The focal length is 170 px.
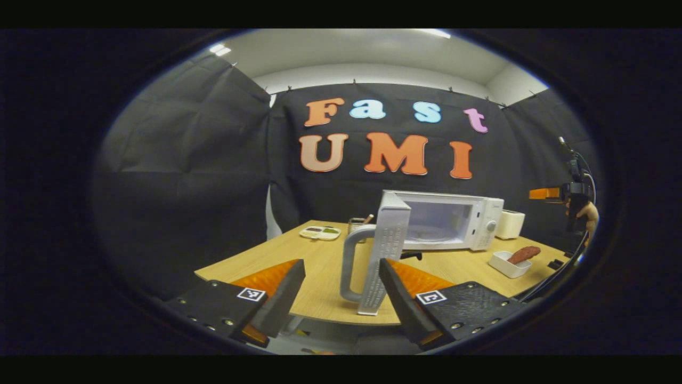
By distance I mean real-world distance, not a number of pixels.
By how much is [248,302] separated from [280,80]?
2.109 meters

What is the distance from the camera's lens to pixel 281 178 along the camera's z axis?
117.6cm

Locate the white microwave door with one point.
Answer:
[386,250]

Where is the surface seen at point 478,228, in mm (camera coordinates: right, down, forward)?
(497, 138, 456)

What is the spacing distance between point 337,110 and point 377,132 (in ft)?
1.149

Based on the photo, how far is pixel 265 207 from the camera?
3.798ft

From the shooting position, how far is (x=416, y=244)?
542mm

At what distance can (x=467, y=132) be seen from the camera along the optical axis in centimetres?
86.3

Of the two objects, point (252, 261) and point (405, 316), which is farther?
point (252, 261)

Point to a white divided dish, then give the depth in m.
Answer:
(318,232), 0.741 m

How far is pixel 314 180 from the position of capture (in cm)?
109.6

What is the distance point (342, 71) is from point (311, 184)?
1359 mm

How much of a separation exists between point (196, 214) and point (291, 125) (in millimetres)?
940

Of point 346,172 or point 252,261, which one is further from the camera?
point 346,172

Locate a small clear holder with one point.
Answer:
[357, 225]

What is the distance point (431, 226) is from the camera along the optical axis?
23.13 inches

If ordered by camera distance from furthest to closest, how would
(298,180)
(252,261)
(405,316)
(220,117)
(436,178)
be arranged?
(298,180) → (436,178) → (220,117) → (252,261) → (405,316)

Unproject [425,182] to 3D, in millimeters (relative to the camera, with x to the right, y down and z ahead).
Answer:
(520, -88, 948)

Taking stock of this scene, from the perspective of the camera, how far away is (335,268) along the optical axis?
0.448m

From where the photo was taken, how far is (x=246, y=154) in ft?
3.063
